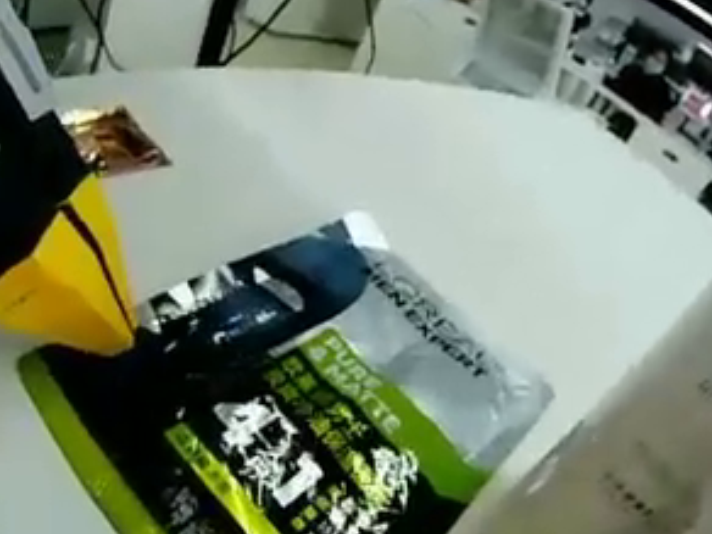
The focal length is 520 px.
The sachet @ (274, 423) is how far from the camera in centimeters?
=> 13.8cm
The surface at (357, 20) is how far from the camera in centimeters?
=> 315.0cm
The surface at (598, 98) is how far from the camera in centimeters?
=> 219.0cm
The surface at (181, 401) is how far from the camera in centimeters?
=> 13.4cm
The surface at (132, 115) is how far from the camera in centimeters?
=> 25.6cm
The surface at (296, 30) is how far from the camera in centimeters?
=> 304.9cm
